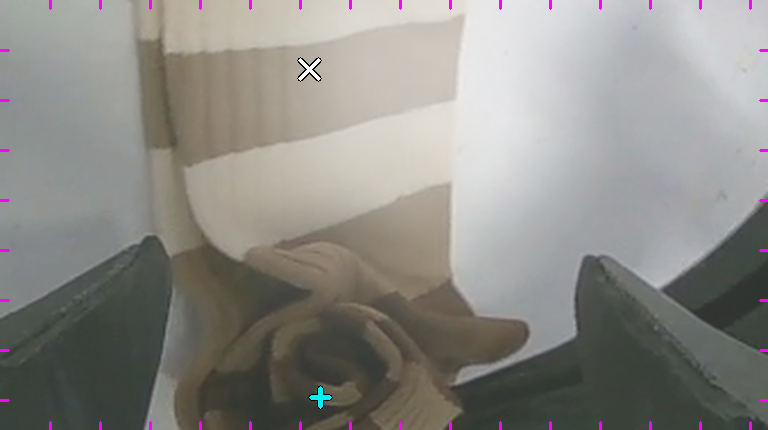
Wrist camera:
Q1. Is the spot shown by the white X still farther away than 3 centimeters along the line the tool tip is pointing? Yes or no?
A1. Yes.

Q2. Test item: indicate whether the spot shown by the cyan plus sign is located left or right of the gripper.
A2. Left.

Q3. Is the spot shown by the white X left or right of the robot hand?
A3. Left.

